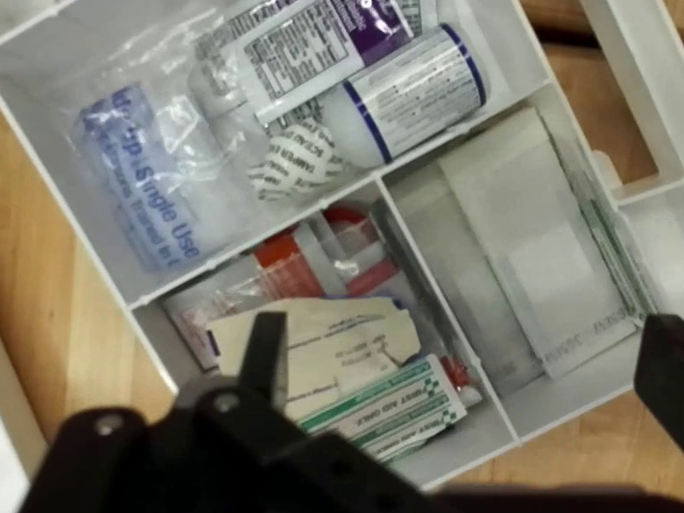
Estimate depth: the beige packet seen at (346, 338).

About 22.3 centimetres.

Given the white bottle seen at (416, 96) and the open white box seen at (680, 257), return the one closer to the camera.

The white bottle is closer to the camera.

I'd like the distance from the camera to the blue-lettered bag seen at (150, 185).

It's about 23.4 centimetres away.

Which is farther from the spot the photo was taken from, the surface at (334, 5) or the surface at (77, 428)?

My answer is the surface at (334, 5).

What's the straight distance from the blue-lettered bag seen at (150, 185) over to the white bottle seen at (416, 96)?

Roughly 10.0 centimetres in a straight line.

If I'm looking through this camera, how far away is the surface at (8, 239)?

Around 25.9 centimetres.

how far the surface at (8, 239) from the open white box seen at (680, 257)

26.4 centimetres

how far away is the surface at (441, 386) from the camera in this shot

Looks like 23.4 centimetres.

